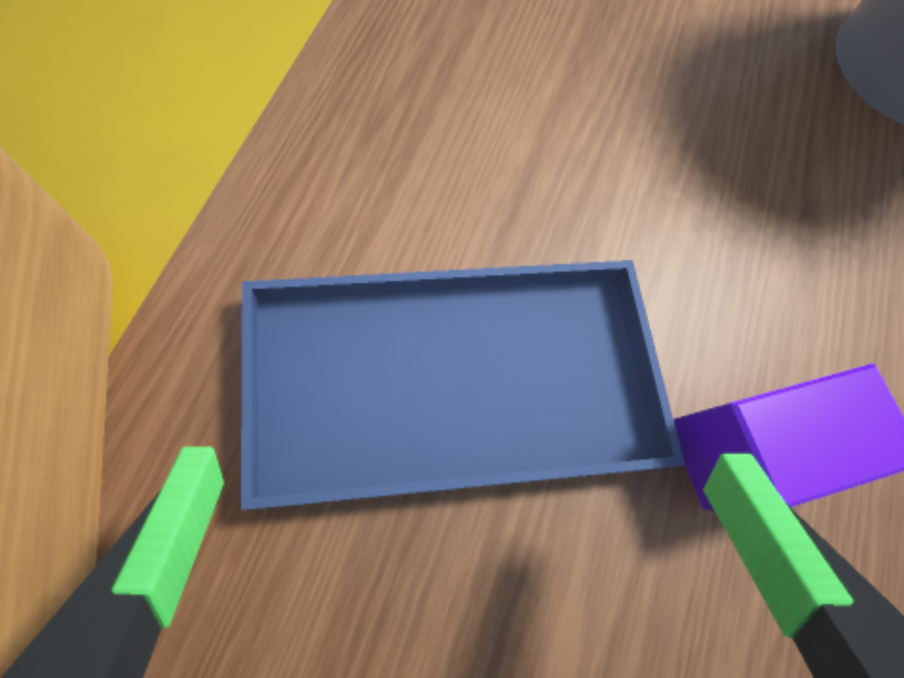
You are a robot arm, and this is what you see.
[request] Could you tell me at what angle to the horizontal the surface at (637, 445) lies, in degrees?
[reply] about 0 deg
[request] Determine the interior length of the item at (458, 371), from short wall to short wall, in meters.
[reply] about 0.11 meters
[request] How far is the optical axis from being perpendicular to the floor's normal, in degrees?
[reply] about 70 deg
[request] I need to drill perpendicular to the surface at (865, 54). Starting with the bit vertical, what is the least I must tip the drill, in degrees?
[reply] about 83 deg
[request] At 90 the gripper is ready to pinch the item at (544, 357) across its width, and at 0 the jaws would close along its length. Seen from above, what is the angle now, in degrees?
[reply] about 6 deg
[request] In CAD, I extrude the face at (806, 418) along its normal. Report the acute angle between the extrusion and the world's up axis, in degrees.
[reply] about 0 deg
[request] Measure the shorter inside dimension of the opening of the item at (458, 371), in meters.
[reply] about 0.05 meters
